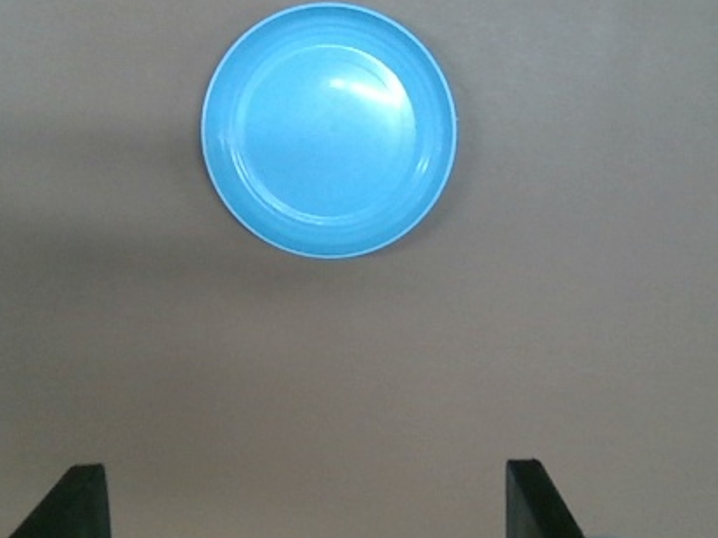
1. For a 13 centimetres opening, is the blue plate at (327, 130) narrow enough?
no
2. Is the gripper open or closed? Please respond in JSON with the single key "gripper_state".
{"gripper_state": "open"}
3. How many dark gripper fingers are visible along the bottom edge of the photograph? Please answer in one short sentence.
Two dark gripper fingers are visible.
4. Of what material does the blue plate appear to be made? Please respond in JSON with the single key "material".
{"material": "plastic"}
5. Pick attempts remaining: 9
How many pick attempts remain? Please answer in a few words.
9 pick attempts
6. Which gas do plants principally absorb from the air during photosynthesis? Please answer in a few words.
Carbon dioxide
